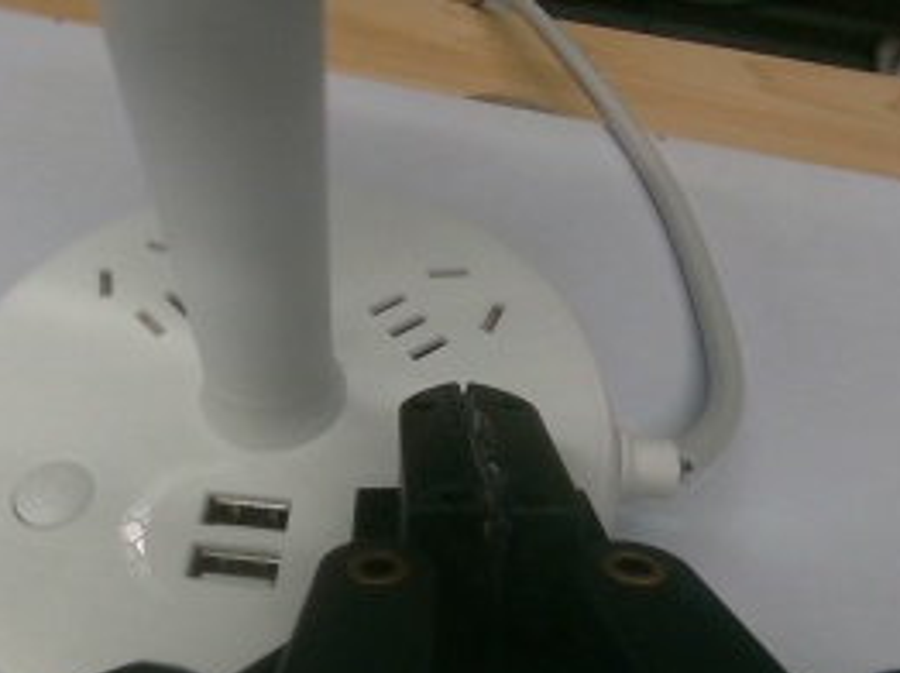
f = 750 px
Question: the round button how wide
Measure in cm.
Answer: Approximately 1.3 cm.

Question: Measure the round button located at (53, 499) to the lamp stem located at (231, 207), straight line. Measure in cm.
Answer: Close to 5.9 cm.

